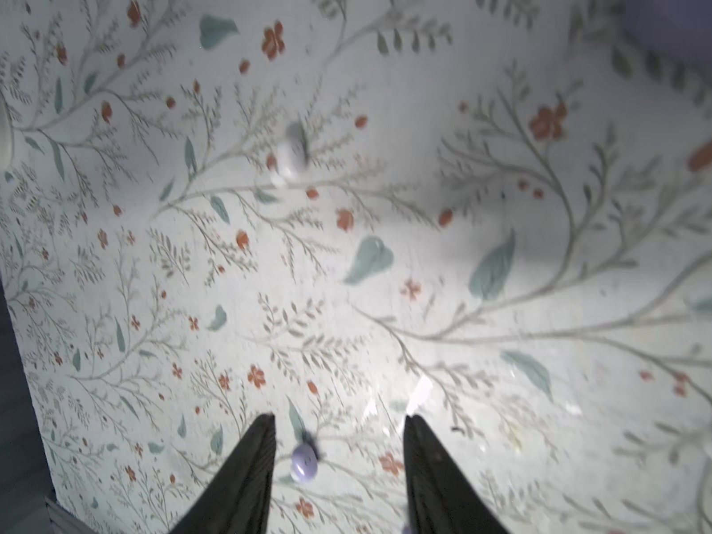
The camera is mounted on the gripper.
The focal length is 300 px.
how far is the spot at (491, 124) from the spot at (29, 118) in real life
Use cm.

42.7

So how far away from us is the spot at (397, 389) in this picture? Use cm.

17.1

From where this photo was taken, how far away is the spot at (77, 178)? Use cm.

26.7

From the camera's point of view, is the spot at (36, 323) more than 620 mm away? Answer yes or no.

no

